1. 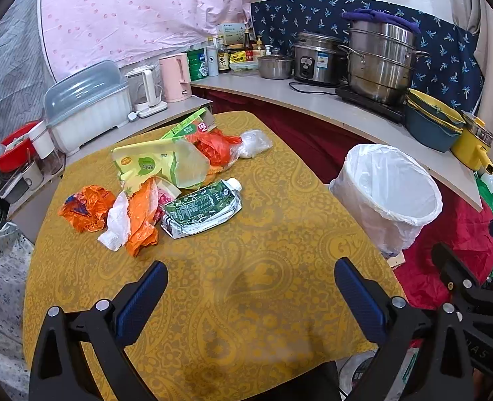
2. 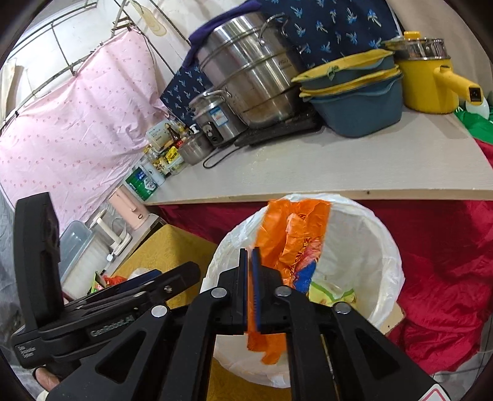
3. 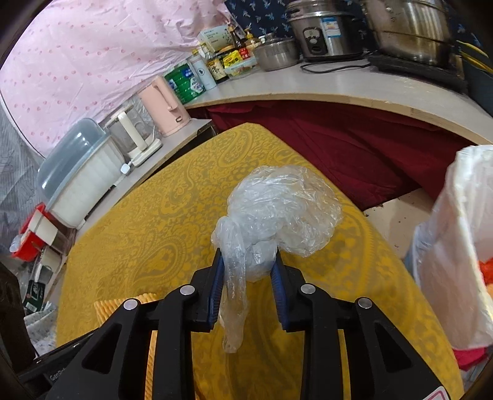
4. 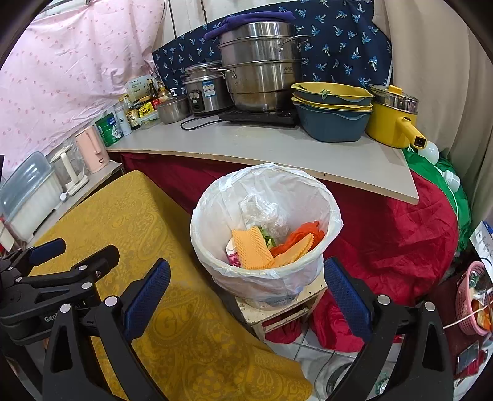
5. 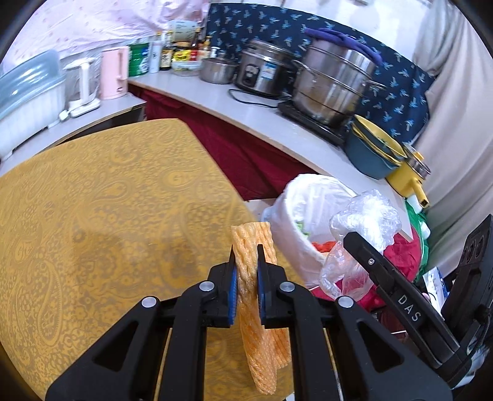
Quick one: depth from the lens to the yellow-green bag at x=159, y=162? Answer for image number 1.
12 in
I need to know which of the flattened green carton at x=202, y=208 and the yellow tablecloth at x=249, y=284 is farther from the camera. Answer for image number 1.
the flattened green carton
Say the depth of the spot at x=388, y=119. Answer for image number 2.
10 in
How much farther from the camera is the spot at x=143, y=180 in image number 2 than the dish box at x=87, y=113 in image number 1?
18 in
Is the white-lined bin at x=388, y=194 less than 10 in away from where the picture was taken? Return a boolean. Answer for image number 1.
false
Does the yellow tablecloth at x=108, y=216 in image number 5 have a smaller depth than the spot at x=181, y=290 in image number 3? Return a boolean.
false
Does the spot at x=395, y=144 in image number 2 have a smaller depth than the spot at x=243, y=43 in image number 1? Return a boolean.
true
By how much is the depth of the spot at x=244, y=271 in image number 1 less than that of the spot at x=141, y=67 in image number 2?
25 in
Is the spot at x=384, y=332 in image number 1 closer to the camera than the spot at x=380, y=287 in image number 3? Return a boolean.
true
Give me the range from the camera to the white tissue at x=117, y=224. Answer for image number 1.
11 in
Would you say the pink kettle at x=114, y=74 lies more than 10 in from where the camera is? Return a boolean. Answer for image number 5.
true
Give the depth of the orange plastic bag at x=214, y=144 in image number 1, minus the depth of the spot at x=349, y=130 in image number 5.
-8 in
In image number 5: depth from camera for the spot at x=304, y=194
18 in
